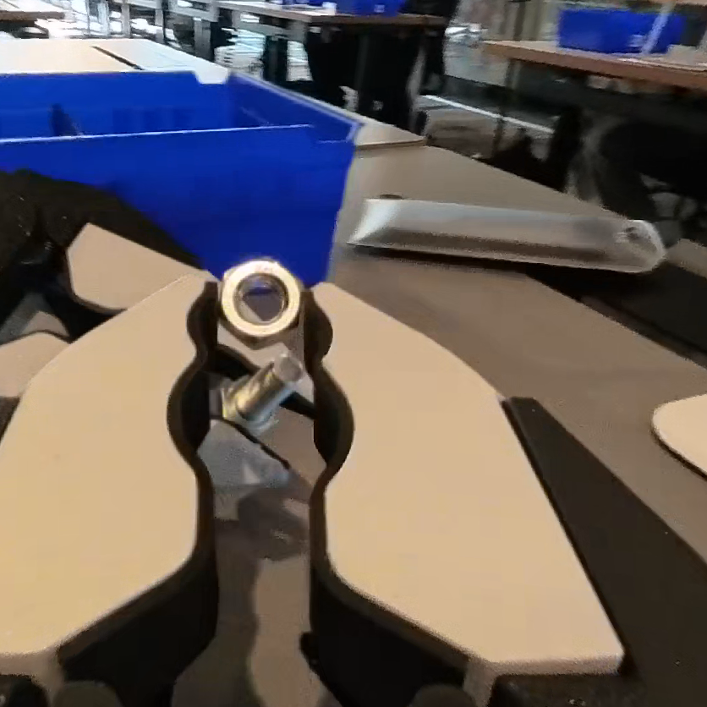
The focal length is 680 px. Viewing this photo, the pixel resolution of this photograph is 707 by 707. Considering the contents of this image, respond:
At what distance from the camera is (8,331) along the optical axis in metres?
0.201

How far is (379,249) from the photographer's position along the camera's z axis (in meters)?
0.498

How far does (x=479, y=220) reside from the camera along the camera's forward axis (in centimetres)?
51.6

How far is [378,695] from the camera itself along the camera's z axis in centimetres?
7.4

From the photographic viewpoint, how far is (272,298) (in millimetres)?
402

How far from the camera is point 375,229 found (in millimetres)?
497

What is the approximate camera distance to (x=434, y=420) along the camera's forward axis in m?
0.092

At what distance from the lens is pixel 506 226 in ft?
1.670

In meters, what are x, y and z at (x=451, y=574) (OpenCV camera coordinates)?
(0.009, 0.023, 0.072)

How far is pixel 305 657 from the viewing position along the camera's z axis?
20.1cm

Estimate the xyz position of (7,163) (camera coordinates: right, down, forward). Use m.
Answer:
(-0.162, -0.088, 0.295)

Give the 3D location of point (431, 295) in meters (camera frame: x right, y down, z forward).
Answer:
(0.045, -0.037, 0.440)
